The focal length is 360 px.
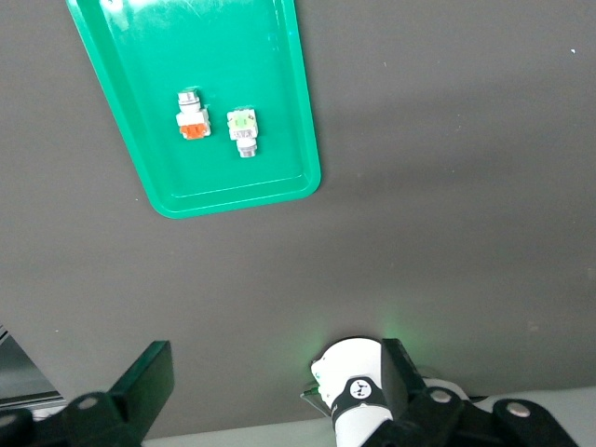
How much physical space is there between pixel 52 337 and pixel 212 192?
0.49 metres

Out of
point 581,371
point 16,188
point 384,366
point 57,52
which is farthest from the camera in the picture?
point 581,371

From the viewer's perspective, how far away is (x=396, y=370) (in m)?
0.12

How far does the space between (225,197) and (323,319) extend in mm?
318

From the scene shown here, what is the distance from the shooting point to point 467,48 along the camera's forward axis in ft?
1.56

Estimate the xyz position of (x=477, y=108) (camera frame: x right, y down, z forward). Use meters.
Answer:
(0.253, -0.171, 0.515)

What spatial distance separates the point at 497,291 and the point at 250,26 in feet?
2.04

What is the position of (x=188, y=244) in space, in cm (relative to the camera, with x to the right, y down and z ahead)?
(-19.5, 2.9, 62.5)

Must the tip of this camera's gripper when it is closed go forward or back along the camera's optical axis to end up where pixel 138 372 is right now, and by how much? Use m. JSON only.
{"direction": "back", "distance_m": 0.042}

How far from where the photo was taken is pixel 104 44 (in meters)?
0.46

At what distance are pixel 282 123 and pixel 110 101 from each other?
23.5cm

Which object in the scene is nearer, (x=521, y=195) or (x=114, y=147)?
(x=114, y=147)

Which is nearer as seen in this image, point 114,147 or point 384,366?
point 384,366

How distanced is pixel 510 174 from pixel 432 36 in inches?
9.79

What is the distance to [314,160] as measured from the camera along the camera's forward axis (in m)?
0.53

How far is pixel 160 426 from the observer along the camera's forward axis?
88.5 cm

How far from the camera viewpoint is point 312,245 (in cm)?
62.8

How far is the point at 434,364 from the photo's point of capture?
2.566 ft

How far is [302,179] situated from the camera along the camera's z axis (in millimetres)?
557

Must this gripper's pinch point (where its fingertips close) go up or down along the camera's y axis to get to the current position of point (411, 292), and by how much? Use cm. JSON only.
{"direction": "down", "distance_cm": 6.1}

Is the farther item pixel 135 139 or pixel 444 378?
pixel 444 378

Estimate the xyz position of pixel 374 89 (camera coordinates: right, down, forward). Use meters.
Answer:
(0.103, -0.192, 0.503)

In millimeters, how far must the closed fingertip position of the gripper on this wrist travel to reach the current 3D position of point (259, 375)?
688

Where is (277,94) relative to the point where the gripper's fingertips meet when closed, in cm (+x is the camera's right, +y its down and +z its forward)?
(-2.2, -24.8, 34.0)

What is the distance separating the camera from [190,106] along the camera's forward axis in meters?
0.49

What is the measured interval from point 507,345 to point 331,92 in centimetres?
63.8

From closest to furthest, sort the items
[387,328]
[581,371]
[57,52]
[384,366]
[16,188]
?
[384,366] < [57,52] < [16,188] < [387,328] < [581,371]
